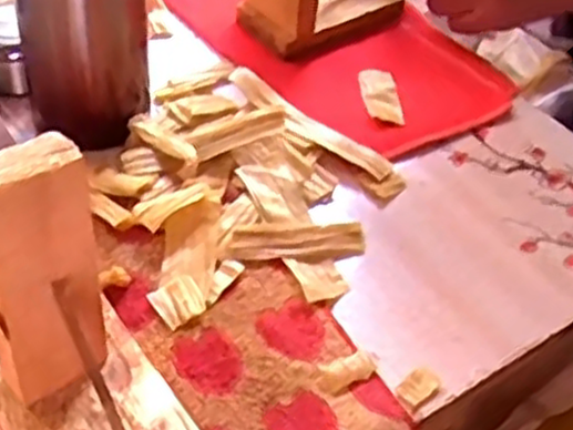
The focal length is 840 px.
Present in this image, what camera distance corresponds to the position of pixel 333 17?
60.1 cm

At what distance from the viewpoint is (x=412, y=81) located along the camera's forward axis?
0.563 m

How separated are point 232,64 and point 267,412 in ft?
0.860

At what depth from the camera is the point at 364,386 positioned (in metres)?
0.404

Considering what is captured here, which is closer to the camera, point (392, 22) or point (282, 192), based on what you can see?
point (282, 192)

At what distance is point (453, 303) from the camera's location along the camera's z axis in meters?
0.451

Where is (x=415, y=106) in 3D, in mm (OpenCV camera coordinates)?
(83, -70, 548)

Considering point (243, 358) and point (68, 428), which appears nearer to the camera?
point (68, 428)

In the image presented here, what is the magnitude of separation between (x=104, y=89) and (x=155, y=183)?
6.6 cm

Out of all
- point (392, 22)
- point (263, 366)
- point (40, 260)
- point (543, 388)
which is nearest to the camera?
point (40, 260)

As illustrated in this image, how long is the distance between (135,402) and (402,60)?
322mm

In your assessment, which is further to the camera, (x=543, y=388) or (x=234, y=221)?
(x=543, y=388)

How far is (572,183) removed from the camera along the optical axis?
1.707 ft

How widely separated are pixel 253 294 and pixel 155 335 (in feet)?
0.183

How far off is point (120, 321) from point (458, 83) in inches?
11.46

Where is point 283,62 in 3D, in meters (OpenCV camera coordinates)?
(-0.003, -0.103, 0.564)

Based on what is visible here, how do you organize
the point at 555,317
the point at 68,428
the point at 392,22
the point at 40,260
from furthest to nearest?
the point at 392,22
the point at 555,317
the point at 68,428
the point at 40,260

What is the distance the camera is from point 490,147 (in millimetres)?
537

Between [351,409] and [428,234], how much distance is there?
0.126 meters

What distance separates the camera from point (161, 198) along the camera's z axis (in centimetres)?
45.6

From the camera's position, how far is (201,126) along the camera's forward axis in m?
0.497

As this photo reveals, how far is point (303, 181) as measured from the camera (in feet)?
1.574

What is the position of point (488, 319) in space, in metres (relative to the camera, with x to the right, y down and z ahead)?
(0.104, 0.054, 0.445)
